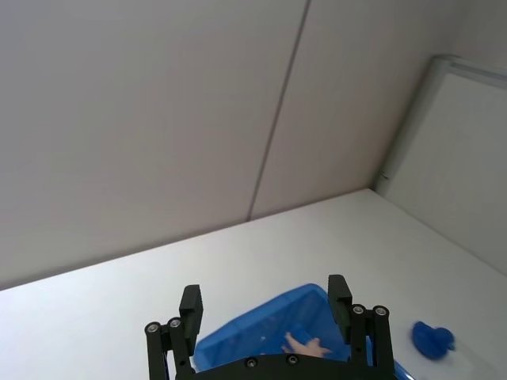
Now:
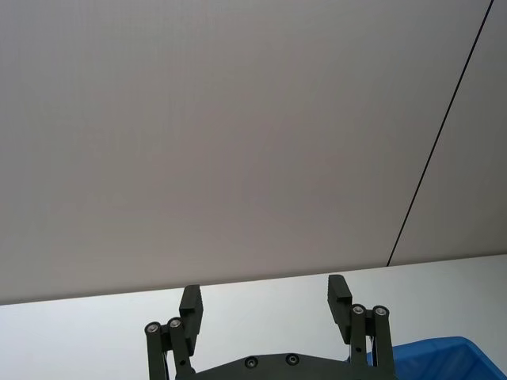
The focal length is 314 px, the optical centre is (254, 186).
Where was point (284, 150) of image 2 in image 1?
[110, 104]
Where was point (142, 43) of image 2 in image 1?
out of view
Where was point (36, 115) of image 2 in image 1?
out of view
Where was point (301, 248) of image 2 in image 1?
[152, 219]
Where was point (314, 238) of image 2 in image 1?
[166, 206]
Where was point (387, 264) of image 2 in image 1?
[248, 220]
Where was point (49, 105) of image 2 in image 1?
out of view
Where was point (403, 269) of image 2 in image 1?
[262, 222]
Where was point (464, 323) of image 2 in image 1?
[314, 263]
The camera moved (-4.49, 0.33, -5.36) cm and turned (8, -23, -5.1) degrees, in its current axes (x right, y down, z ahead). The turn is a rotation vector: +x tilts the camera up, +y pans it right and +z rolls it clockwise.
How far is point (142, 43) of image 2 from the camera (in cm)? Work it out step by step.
Same point in image 1: out of view, so can't triangulate
Estimated depth ≈ 32.1 cm
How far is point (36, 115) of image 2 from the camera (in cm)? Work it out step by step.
Same point in image 1: out of view, so can't triangulate
Estimated depth ≈ 32.2 cm
